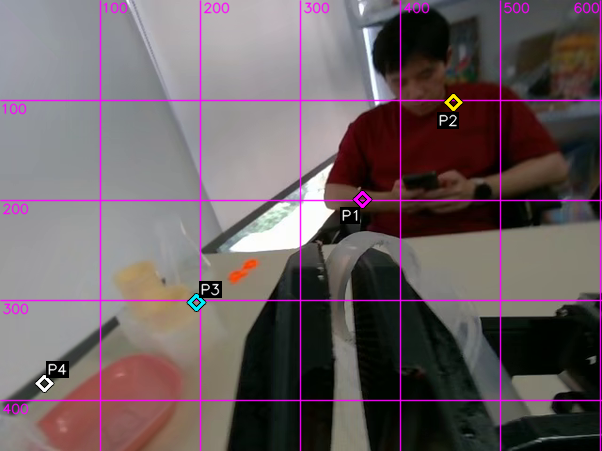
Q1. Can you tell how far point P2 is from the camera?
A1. Around 994 mm.

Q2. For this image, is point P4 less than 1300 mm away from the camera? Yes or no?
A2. Yes

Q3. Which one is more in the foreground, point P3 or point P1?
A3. Should be point P3.

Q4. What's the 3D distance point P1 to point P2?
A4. Approximately 361 mm.

